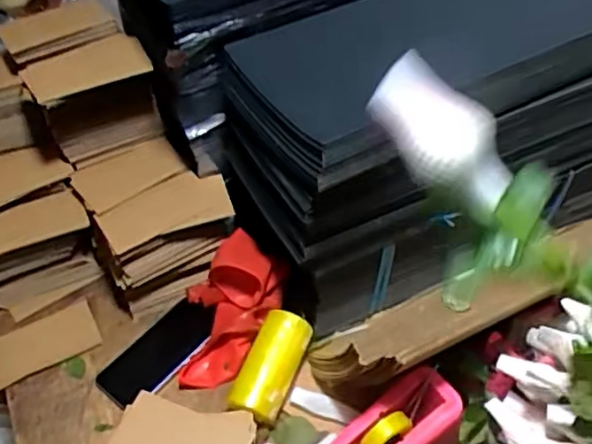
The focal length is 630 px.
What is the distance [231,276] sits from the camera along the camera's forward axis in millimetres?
793

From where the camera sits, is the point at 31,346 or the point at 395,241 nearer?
the point at 395,241

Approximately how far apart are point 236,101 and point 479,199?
467mm

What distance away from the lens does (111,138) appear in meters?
0.890

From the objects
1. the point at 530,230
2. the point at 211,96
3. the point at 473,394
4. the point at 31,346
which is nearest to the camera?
the point at 530,230

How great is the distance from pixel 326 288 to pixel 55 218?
388mm

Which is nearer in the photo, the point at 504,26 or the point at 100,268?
the point at 504,26

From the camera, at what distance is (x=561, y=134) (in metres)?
0.737

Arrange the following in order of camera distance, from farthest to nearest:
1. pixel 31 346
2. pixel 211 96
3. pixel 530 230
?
pixel 31 346 → pixel 211 96 → pixel 530 230

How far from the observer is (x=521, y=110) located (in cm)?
67.6

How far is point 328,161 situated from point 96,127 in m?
0.446

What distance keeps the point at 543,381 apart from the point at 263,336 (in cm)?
31.8

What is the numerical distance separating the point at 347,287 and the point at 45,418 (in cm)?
39.9

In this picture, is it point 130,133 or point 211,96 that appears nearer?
point 211,96

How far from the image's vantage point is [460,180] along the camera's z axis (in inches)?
12.21

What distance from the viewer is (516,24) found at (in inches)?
32.09

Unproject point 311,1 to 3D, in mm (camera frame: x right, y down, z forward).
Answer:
(18, -248, 710)

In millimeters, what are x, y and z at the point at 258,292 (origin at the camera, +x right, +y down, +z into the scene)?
(-46, 88, 788)

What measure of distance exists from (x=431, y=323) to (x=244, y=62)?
359 millimetres

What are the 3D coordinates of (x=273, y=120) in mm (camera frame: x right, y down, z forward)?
(-23, -104, 650)

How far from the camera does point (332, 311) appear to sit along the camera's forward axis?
787 millimetres

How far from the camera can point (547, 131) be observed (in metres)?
0.717

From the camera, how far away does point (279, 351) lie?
74.0 centimetres
